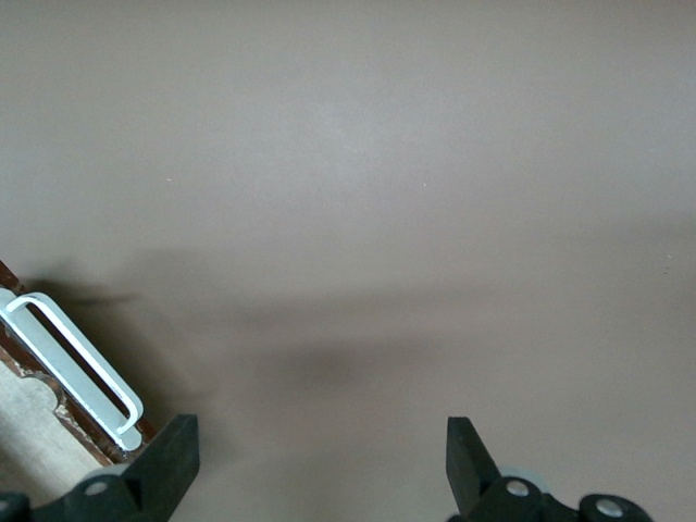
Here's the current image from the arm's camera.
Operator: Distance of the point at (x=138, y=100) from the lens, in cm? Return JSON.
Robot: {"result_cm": 52.8}
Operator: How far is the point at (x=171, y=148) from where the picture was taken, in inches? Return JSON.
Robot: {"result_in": 21.3}
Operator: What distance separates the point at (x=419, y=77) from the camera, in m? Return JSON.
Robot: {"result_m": 0.529}
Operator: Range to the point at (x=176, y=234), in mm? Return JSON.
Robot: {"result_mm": 561}
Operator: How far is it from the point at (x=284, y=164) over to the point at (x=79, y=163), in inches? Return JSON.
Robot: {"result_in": 10.4}
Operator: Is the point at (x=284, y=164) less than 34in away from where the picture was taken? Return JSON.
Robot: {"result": true}
